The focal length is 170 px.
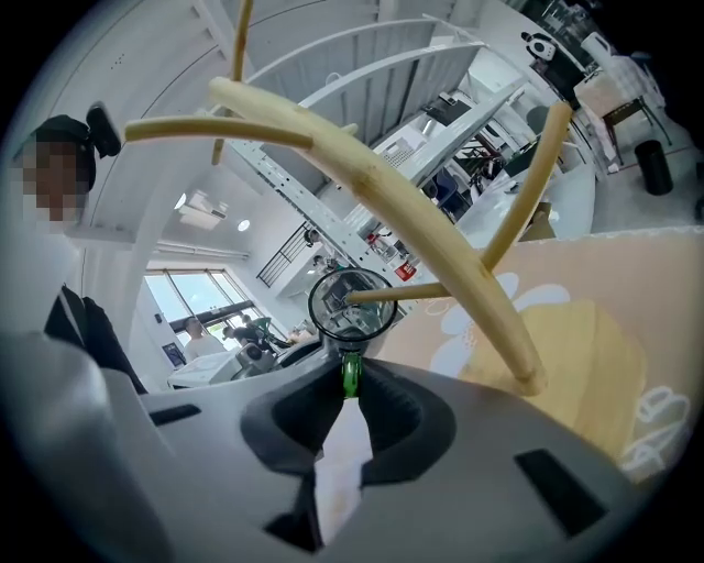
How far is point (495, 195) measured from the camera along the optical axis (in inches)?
27.90

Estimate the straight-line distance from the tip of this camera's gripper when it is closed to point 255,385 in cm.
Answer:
5.8

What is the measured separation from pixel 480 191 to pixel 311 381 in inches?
63.60

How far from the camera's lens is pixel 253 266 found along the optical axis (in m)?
6.001

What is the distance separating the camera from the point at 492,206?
0.656 m

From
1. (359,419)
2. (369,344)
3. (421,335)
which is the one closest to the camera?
(369,344)

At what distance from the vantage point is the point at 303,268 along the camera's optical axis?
6.118 meters

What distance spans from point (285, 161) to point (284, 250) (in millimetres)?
5948

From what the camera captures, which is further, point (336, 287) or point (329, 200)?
point (329, 200)

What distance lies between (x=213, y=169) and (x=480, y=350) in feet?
17.461

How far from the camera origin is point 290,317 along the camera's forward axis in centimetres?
576.8

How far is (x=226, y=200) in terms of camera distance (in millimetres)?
4058

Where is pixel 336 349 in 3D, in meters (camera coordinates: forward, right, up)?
(0.109, -0.010, -0.049)

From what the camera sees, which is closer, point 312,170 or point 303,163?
point 303,163

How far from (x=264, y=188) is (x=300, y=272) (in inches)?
129.22

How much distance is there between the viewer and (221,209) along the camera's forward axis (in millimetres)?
4152

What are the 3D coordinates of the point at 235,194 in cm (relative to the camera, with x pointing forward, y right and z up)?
(419.8, -354.2, 262.1)

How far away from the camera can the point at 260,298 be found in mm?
5504

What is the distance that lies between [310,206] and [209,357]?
388 mm

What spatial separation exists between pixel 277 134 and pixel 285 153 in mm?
691

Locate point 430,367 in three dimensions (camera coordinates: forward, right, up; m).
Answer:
(0.191, 0.105, -0.118)

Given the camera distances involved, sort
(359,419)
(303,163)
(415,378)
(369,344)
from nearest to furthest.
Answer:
(415,378), (369,344), (359,419), (303,163)

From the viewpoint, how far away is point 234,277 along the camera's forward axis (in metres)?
5.307

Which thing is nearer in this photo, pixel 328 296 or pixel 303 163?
pixel 328 296

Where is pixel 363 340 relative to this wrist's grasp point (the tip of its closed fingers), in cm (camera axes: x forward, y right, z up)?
(-0.4, 1.5, 1.3)

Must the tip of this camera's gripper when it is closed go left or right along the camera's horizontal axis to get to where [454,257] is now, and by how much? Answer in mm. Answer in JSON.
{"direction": "right", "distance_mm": 48}

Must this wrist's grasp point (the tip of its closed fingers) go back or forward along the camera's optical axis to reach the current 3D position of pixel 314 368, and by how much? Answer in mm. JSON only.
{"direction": "back", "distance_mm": 19}
